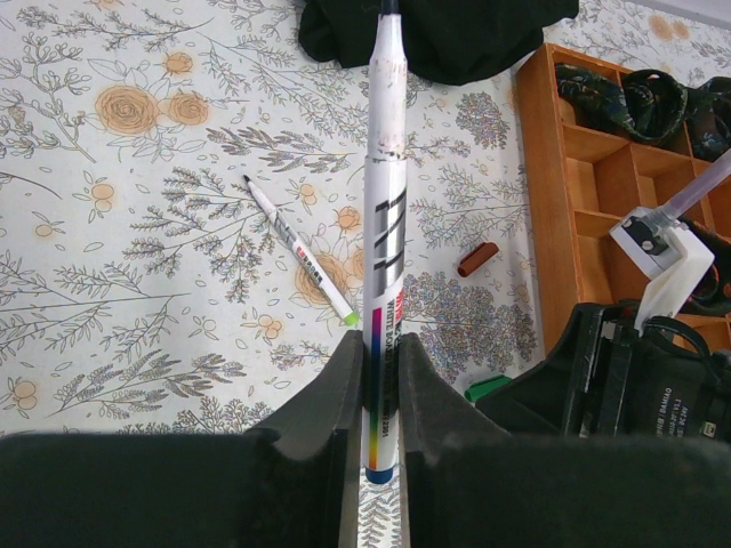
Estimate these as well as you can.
- Next: the floral counter at pixel column 75, row 228 or the dark red cap at pixel column 478, row 259, which is closer to the camera?
- the floral counter
- Tell me the distance from the viewpoint to the white-barrelled pen at pixel column 383, row 217.
- 4.5 inches
- how far away is the black cloth at pixel column 441, row 35 from the camera in this shot
- 16.3 inches
- How far from the camera would you say pixel column 98, row 67 is?
- 14.1 inches
- In this picture, how far from the camera is the orange tray at pixel column 535, row 206?
- 17.6 inches
